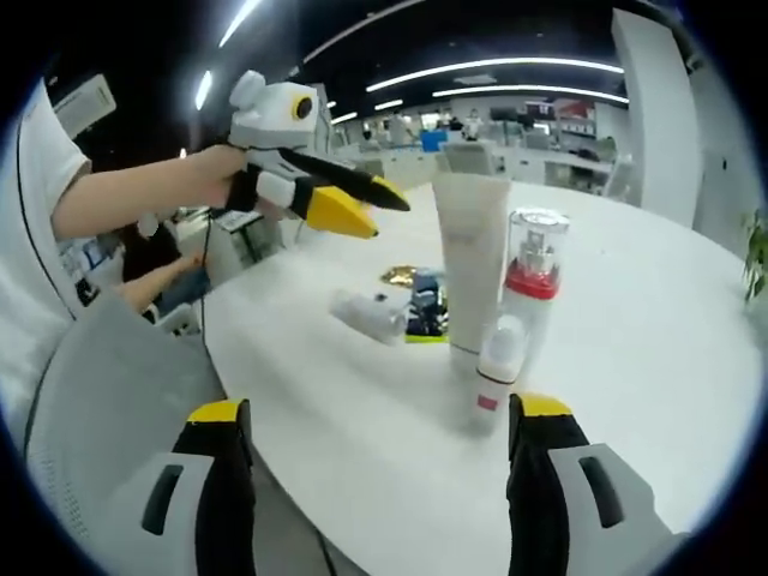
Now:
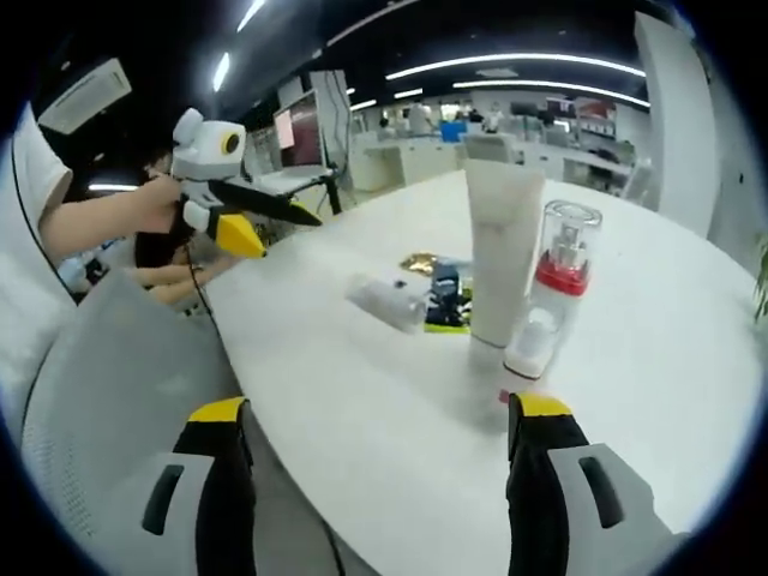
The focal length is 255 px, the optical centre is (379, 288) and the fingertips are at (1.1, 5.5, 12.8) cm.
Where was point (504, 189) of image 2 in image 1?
[471, 200]
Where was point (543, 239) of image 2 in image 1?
[510, 247]
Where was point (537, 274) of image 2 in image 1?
[506, 281]
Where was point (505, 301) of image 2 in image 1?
[478, 309]
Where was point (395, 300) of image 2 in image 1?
[376, 313]
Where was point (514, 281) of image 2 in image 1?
[486, 289]
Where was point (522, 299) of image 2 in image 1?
[494, 306]
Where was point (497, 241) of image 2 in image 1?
[467, 252]
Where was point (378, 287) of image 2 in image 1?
[360, 301]
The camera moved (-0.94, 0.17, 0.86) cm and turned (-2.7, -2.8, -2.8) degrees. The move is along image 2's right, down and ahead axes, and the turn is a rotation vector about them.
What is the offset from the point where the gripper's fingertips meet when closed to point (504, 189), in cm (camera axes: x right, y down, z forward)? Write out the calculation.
Match in image 1: (471, 200)
Lens distortion: too large to triangulate
Estimated depth: about 14.5 cm
Right of the camera: about 8.3 cm
Down from the camera: about -6.6 cm
Offset = (right, down, depth) - fingertips = (8.3, -6.6, 14.5) - (1.1, 5.5, 12.8) = (7.2, -12.1, 1.7) cm
Would closing now pinch that exact spot? no
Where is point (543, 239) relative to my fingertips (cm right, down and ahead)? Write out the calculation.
Match in image 1: (510, 247)
Lens distortion: too large to triangulate
Estimated depth: about 13.7 cm
Right of the camera: about 10.5 cm
Down from the camera: about -3.2 cm
Offset = (right, down, depth) - fingertips = (10.5, -3.2, 13.7) - (1.1, 5.5, 12.8) = (9.4, -8.7, 0.9) cm
Would closing now pinch that exact spot? no
